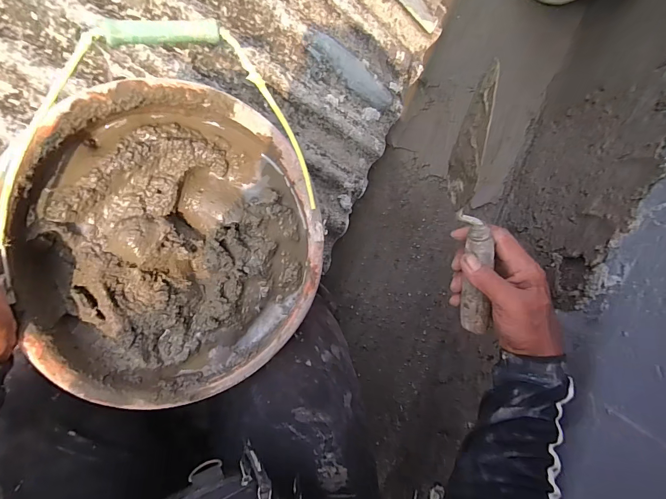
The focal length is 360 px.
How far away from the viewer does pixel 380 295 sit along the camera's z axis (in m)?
0.720

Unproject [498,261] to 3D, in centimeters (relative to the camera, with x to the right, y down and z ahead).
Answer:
(18.1, 1.4, 39.7)

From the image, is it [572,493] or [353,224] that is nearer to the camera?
[572,493]

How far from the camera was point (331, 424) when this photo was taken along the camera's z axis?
39.9 centimetres

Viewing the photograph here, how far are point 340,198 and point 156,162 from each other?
0.346m

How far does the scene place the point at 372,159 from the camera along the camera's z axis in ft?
2.088

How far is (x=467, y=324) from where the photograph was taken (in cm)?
43.2

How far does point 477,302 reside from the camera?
41.1 centimetres

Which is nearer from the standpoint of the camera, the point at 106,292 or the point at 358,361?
the point at 106,292

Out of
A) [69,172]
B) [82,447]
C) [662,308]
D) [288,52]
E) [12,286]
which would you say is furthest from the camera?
[288,52]

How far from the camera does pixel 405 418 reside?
697 millimetres

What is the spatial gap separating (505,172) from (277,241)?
559 millimetres

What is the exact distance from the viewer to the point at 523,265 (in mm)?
373

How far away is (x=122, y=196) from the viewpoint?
0.314 meters

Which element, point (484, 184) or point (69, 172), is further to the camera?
point (484, 184)

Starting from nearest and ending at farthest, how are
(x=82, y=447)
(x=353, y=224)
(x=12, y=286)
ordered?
(x=12, y=286)
(x=82, y=447)
(x=353, y=224)

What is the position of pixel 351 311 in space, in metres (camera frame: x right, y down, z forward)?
(0.037, 0.122, 0.712)

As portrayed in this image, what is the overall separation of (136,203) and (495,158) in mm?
673

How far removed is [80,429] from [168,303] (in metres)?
0.143

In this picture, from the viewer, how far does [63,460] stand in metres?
0.324

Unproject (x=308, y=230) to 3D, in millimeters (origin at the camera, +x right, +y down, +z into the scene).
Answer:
(-26, -21, 389)

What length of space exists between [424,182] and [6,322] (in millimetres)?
661

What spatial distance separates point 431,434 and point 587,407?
29.2 cm
